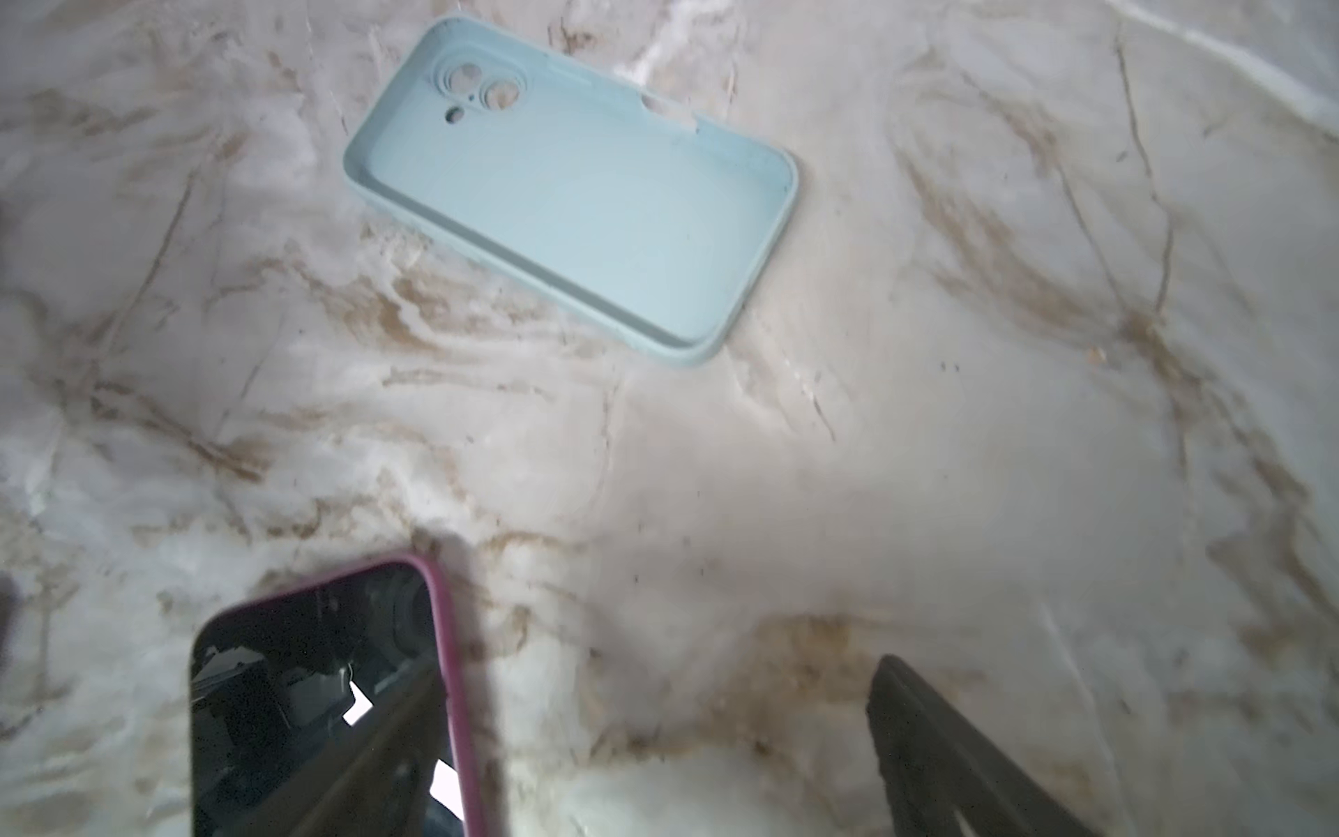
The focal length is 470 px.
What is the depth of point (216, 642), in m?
0.128
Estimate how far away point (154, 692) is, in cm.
13.6
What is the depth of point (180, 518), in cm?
14.8
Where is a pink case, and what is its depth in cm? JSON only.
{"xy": [443, 617], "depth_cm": 12.7}
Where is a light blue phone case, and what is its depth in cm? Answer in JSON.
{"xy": [625, 207], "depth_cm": 15.9}
